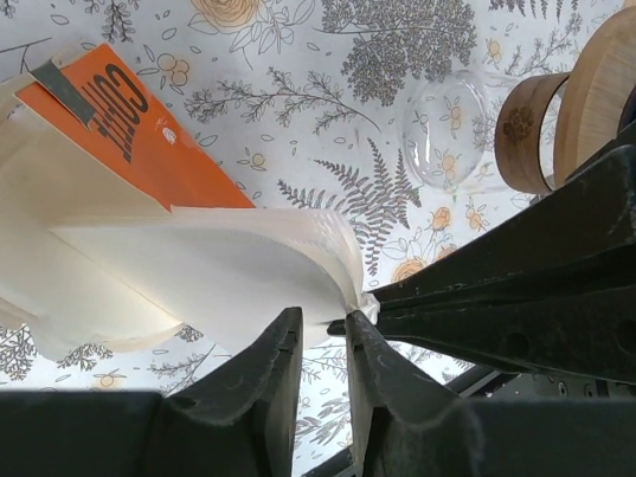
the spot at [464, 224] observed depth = 38.2 cm
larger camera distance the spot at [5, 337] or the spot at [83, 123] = The spot at [5, 337]
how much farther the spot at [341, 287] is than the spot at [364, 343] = 3.4 cm
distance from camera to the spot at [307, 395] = 33.8 cm
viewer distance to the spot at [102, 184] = 15.4 cm
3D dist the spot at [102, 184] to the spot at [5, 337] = 14.1 cm
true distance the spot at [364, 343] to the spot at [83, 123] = 11.7 cm
